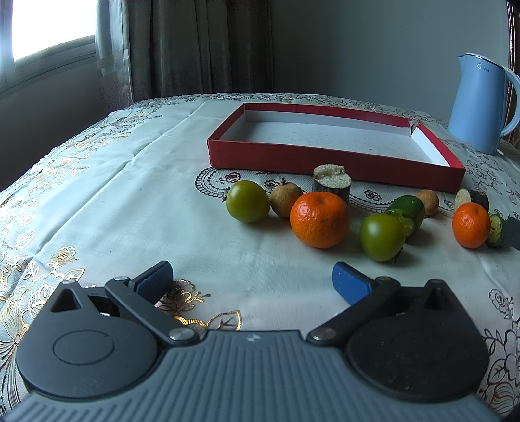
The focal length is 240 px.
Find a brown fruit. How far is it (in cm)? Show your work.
Pixel: (284, 195)
Endpoints: (275, 213), (293, 183)
Apparent span = √((293 − 275)² + (213 − 183)²) = 35 px
Physical span ≈ 2.9 cm
Distance = focal length × physical span ÷ apparent span = 240 × 2.9 ÷ 35 = 19.9 cm
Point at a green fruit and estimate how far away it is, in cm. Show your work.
Pixel: (248, 204)
Endpoints: (229, 190), (266, 215)
Apparent span = √((266 − 229)² + (215 − 190)²) = 45 px
Physical span ≈ 3.5 cm
Distance = focal length × physical span ÷ apparent span = 240 × 3.5 ÷ 45 = 18.7 cm
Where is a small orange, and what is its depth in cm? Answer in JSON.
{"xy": [320, 216], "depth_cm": 16.1}
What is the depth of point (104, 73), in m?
0.638
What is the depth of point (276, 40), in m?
1.114
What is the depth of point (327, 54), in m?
1.014
